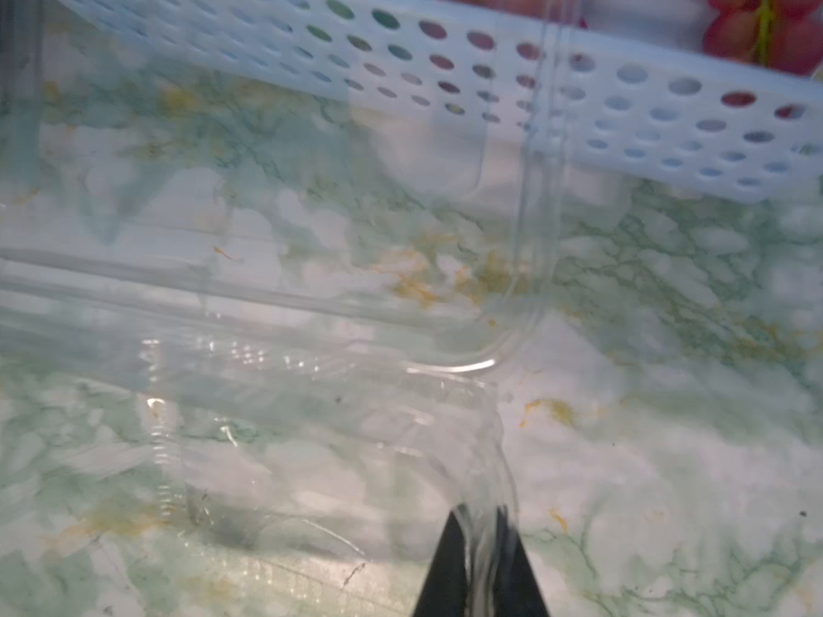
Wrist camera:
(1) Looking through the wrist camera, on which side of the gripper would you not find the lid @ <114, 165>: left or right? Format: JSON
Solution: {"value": "right"}
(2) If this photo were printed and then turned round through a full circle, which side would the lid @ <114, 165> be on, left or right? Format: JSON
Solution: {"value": "left"}
